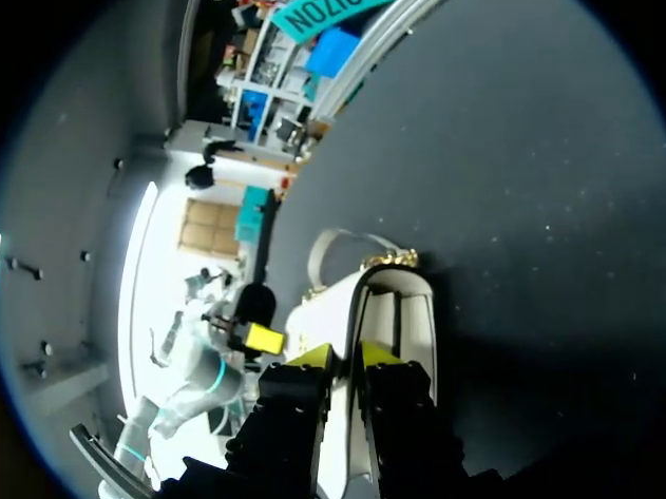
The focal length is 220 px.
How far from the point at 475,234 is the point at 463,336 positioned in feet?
0.192

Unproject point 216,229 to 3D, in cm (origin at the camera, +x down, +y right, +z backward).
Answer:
(-30.4, -170.1, -296.4)

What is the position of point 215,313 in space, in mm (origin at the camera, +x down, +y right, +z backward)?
(109, -204, -339)

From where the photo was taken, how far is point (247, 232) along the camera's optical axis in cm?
148.7

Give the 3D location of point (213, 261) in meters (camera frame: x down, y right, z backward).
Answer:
(0.151, -1.700, -2.870)

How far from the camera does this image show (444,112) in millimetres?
144

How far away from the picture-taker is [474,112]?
115mm

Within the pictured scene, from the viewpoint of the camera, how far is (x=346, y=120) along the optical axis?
0.357 meters

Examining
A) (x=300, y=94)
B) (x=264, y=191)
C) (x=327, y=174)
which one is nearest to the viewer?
(x=327, y=174)

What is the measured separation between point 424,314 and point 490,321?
39 mm

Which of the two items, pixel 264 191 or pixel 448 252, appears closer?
pixel 448 252

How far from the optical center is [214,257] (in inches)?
113.82

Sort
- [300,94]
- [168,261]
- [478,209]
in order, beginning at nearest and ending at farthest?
[478,209] → [300,94] → [168,261]

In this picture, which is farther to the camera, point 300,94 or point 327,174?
point 300,94

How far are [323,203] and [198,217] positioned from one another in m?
3.255

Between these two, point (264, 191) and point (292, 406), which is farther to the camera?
point (264, 191)

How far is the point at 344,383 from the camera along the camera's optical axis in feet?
0.321

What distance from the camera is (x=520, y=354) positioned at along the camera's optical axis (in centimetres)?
6.8

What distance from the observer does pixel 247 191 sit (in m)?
1.440

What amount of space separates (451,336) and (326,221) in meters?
0.255

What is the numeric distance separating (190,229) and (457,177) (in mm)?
3477

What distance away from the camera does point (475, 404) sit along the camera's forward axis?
8.0 cm

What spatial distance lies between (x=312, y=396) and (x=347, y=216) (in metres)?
0.224
